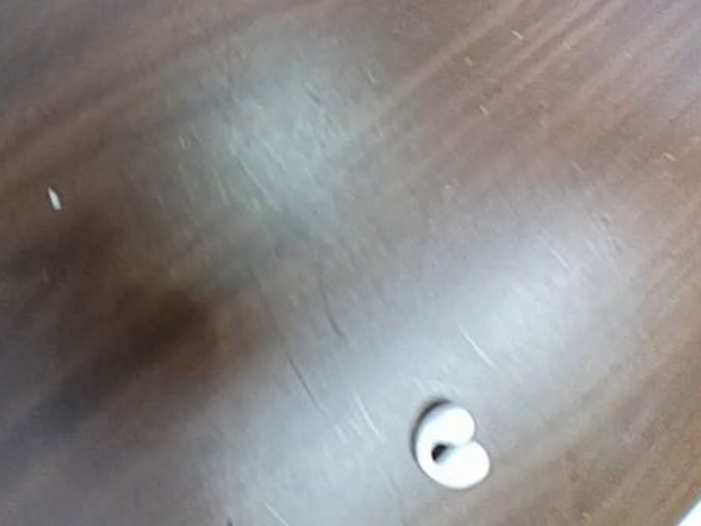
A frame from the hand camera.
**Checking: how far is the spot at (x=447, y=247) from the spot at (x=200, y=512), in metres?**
0.124 metres or so.

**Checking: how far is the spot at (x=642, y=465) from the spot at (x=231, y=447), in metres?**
0.181 metres or so.

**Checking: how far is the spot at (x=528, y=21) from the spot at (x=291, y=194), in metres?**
0.115 metres or so.

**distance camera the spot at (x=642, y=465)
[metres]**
The spot at (x=642, y=465) sits about 0.204 metres away.

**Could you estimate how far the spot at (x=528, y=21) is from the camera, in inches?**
The camera is 7.2 inches from the spot at (x=528, y=21).

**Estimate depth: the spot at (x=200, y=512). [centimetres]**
Around 16.0 centimetres.

